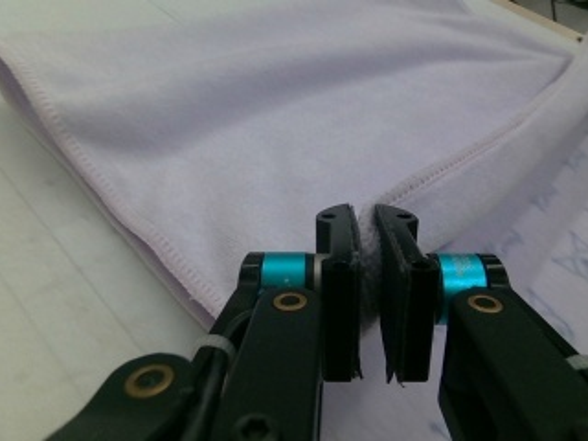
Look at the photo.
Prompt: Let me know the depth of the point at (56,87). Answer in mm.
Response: 177mm

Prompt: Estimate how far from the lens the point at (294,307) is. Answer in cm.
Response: 6.9cm

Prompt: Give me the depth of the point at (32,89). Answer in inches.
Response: 6.7in

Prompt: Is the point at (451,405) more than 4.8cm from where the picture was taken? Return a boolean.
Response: true

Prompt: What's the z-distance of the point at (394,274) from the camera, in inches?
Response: 3.4in

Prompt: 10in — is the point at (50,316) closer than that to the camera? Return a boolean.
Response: true

